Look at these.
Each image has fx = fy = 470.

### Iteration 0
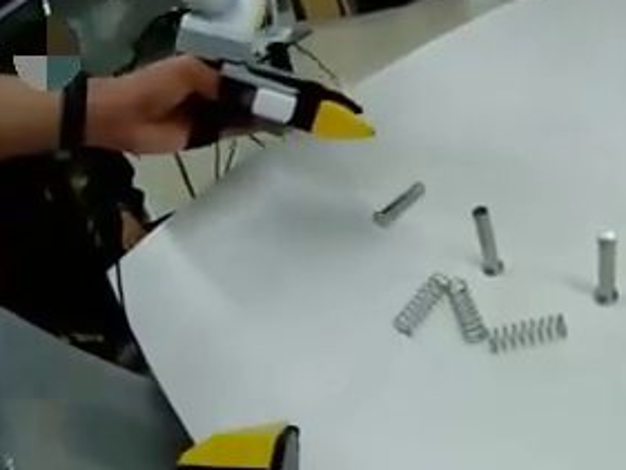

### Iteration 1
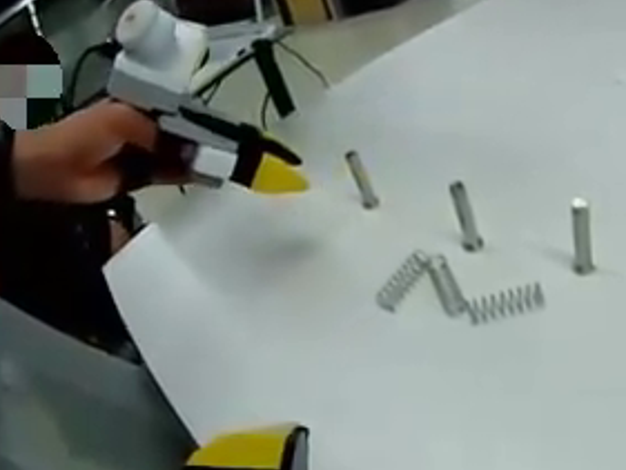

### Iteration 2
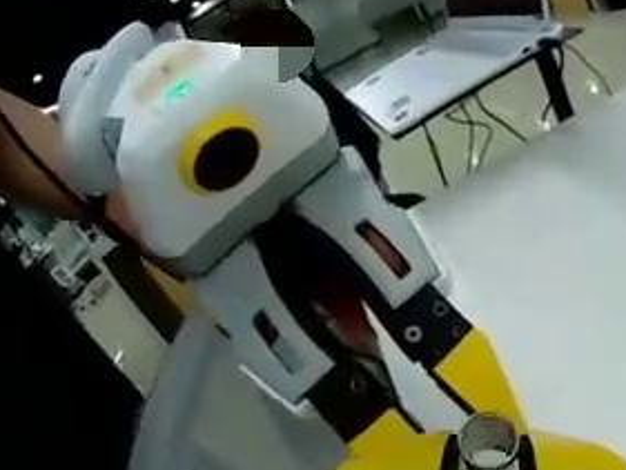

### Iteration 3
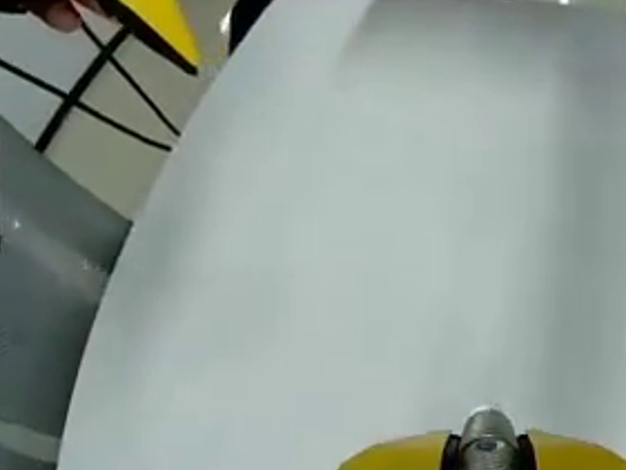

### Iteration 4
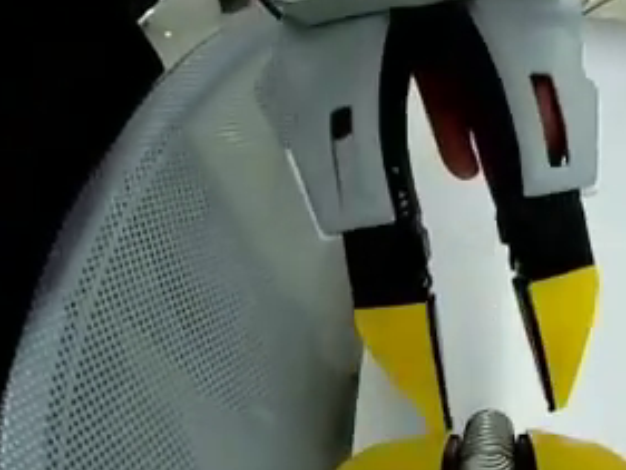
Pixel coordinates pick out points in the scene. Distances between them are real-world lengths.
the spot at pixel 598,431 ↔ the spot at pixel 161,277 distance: 27 centimetres
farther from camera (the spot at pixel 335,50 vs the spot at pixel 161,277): The spot at pixel 161,277
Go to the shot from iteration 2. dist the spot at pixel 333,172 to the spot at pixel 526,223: 36 centimetres
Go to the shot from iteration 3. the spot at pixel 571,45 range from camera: 29 centimetres
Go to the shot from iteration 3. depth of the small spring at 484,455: 10 centimetres
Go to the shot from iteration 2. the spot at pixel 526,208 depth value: 48 centimetres
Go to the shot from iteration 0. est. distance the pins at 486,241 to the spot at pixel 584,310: 9 centimetres
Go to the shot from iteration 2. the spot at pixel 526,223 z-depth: 46 centimetres
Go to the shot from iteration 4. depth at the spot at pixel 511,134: 12 centimetres
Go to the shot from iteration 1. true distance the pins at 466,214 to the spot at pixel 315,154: 30 centimetres
